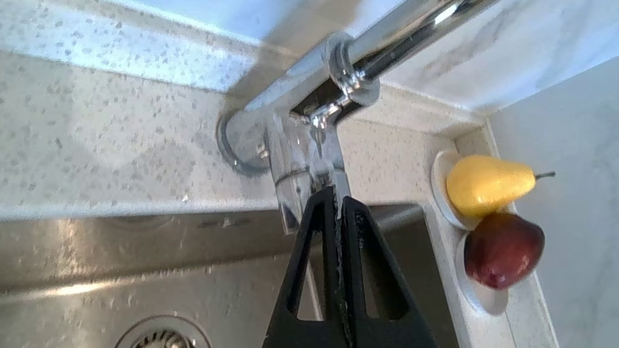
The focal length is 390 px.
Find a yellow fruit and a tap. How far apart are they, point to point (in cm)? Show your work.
Yellow fruit: at (488, 181), depth ~ 44.2 cm
Tap: at (278, 137), depth ~ 24.7 cm
Gap across the image ~ 22.9 cm
Depth gap = 44.2 - 24.7 = 19.5 cm
Total distance = sqrt(gap across the image**2 + depth gap**2) = sqrt(22.9**2 + 19.5**2) = 30.1 cm
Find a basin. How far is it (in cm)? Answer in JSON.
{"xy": [53, 301], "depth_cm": 38.0}
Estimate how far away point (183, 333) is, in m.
0.458
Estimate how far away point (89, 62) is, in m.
0.232
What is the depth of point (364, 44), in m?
0.207
